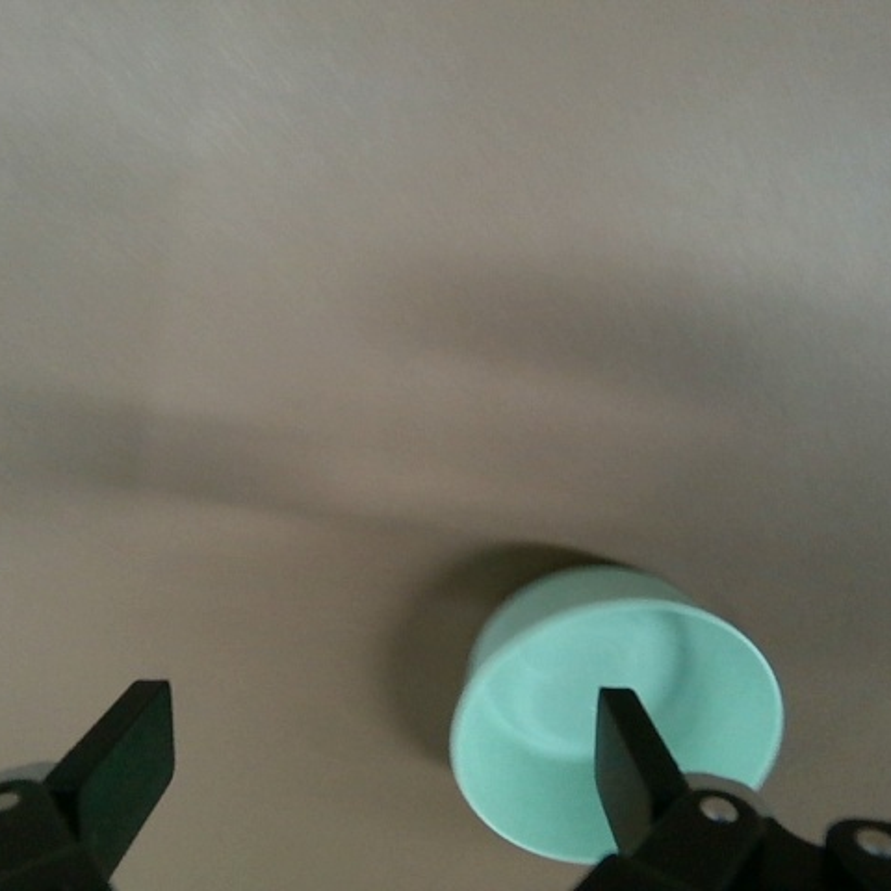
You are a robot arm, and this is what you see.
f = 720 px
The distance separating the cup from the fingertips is 0.180 metres.
